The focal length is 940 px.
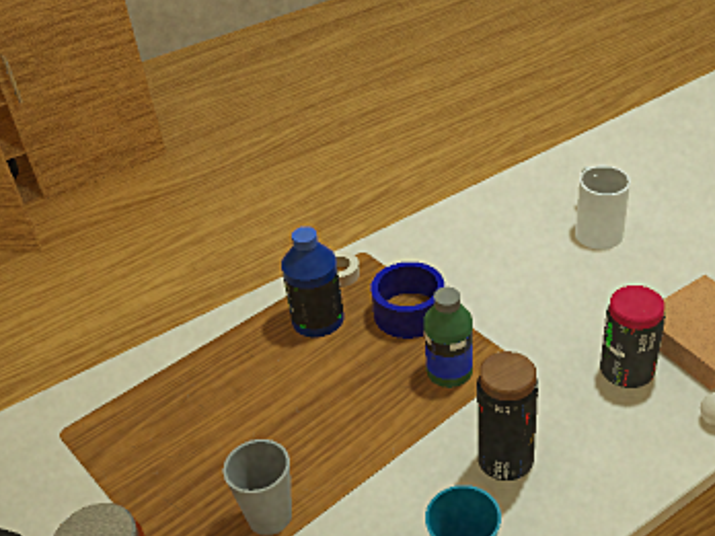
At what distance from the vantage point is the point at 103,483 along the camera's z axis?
106.2 centimetres

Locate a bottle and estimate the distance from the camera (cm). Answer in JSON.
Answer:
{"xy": [448, 339], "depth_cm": 106.4}

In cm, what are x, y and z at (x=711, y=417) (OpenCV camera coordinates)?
(39.8, 16.8, 101.6)

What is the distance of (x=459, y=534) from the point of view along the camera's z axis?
952mm

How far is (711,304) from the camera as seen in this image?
1.13 m

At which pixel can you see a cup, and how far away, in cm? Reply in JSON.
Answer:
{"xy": [463, 526], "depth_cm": 94.6}

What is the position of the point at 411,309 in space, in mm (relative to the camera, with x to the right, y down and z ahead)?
(70, 51, 1157)

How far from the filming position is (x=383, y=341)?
1.19 meters

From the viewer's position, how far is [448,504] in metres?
0.93

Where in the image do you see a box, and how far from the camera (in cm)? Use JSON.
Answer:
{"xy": [713, 331], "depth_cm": 109.7}

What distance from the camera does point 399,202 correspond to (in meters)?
2.60

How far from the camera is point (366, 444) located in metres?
1.06

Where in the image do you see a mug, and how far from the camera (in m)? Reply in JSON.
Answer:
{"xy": [603, 208], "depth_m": 1.236}

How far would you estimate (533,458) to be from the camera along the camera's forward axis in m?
1.00
